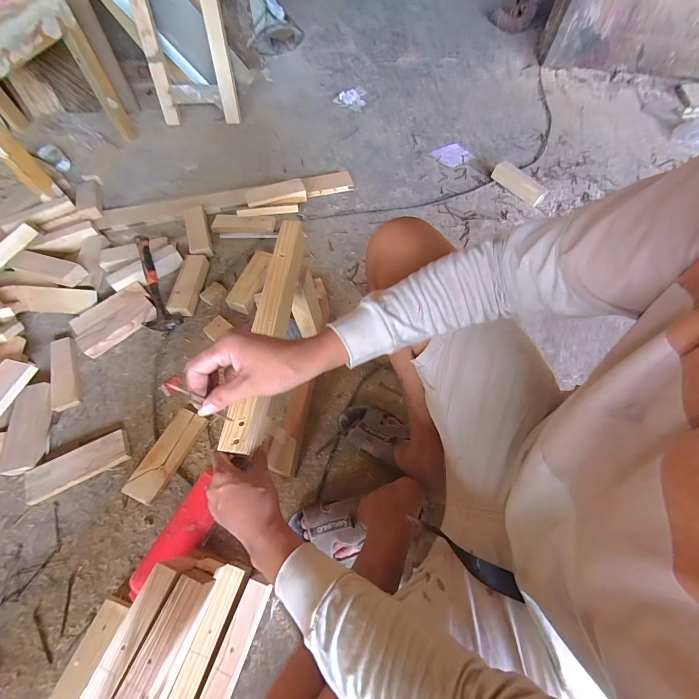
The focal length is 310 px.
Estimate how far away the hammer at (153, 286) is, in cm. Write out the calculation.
Edges: (134, 238), (173, 329)
Actual size parallel to the image plane ≈ 26.9 cm
Size in the image = √((173 - 134)² + (329 - 238)²) = 99 px
Depth = focal length × actual size / size in the image = 310 × 26.9 / 99 = 84.2 cm
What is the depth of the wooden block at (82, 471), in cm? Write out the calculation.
Edges: (24, 491), (127, 442)
Actual size parallel to the image plane ≈ 24.1 cm
Size in the image = √((127 - 24)² + (491 - 442)²) = 114 px
Depth = focal length × actual size / size in the image = 310 × 24.1 / 114 = 65.5 cm
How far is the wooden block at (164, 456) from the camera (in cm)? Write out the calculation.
Edges: (197, 415), (134, 500)
Actual size parallel to the image plane ≈ 22.9 cm
Size in the image = √((197 - 134)² + (500 - 415)²) = 106 px
Depth = focal length × actual size / size in the image = 310 × 22.9 / 106 = 67.0 cm
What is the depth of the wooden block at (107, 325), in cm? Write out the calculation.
Edges: (77, 345), (149, 300)
Actual size parallel to the image plane ≈ 22.7 cm
Size in the image = √((149 - 77)² + (345 - 300)²) = 85 px
Depth = focal length × actual size / size in the image = 310 × 22.7 / 85 = 82.8 cm
